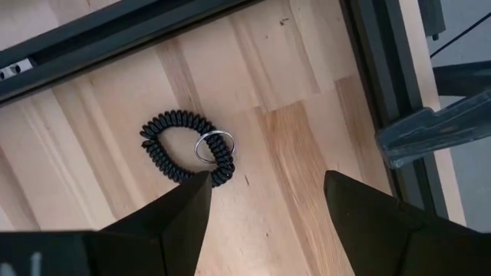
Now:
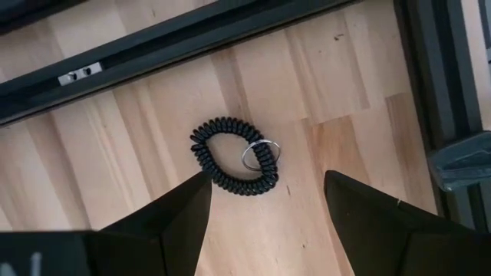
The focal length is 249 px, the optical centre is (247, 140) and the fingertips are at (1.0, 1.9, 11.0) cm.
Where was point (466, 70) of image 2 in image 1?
[404, 51]
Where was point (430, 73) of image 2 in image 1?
[371, 54]
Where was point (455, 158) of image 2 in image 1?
[399, 135]
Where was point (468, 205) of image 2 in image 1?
[415, 180]
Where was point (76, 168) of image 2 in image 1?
[20, 175]
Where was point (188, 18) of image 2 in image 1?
[126, 6]
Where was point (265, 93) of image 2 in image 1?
[214, 84]
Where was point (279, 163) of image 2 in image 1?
[234, 153]
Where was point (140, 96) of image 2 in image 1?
[84, 93]
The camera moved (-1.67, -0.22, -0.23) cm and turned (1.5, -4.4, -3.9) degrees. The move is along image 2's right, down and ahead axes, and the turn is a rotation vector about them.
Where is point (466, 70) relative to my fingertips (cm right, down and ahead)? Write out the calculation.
Same point in image 1: (404, 51)
Lens distortion: small, but the parallax is too slight for a reliable depth
Estimated depth ≈ 12.3 cm
Right of the camera ≈ 11.0 cm
Down from the camera ≈ -3.5 cm
Offset = (right, down, depth) - fingertips = (11.0, -3.5, 12.3) - (1.0, 1.9, 11.0) = (10.0, -5.4, 1.3) cm
Would closing now pinch that exact spot? no
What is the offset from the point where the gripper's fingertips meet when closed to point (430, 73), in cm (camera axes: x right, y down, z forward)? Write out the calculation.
Same point in image 1: (371, 54)
Lens distortion: small
Corrected for the turn = (371, 54) rotated by (-1.5, 4.4, 3.9) degrees = (400, 67)
Parallax in x = 400 - 430 = -30 px
Pixels from centre = 400 - 247 = 153 px
Depth = (focal length * move right - pixels from centre * move ahead) / parallax = (249 * (-1.67) - 153 * (-0.23)) / (-30) = (-415.83 - (-35.19)) / (-30) = -380.64 / (-30) = 12.7 cm
Right of the camera = (x - centre x) * depth / focal length = (430 - 247) * 12.7 / 249 = 9.3 cm
Down from the camera = (y - centre y) * depth / focal length = (73 - 140) * 12.7 / 249 = -3.4 cm
Offset = (right, down, depth) - fingertips = (9.3, -3.4, 12.7) - (1.0, 1.9, 11.0) = (8.3, -5.3, 1.7) cm
Would closing now pinch that exact spot? no
